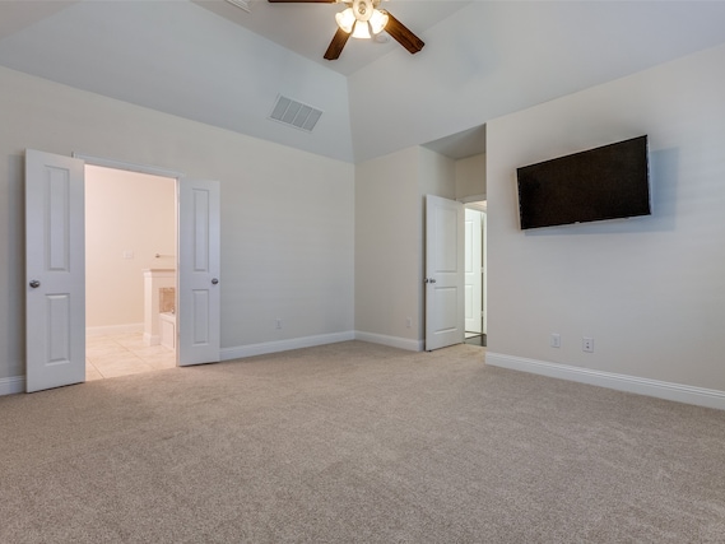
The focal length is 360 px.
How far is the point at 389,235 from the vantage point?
5005 millimetres

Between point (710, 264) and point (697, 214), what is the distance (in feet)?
1.27

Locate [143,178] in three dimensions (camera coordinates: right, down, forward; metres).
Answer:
(-3.82, -1.63, 6.44)

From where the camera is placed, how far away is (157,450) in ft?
6.72

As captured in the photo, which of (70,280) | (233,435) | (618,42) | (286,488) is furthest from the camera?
(70,280)

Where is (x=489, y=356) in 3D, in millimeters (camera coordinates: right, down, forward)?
(1400, 922, 3880)

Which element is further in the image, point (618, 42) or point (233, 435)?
point (618, 42)

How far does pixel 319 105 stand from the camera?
4443 millimetres

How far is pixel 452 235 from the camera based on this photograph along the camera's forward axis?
497cm

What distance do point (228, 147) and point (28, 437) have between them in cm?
324

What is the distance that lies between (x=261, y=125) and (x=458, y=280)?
3264mm

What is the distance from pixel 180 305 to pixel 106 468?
2.23m

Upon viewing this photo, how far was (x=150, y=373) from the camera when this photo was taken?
368 centimetres

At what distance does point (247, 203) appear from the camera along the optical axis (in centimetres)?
444

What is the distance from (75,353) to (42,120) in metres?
2.07

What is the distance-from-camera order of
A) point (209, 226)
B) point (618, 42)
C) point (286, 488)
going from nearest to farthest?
1. point (286, 488)
2. point (618, 42)
3. point (209, 226)

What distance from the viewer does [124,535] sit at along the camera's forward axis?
1.39 m

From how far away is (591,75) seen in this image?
3077 mm

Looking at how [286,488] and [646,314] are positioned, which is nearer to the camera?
[286,488]

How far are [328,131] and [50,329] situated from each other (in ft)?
11.9

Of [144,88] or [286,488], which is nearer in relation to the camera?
[286,488]

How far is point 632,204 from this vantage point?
9.18 ft

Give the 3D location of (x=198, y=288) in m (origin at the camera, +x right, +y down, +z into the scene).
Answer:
(-1.80, 0.18, 4.02)
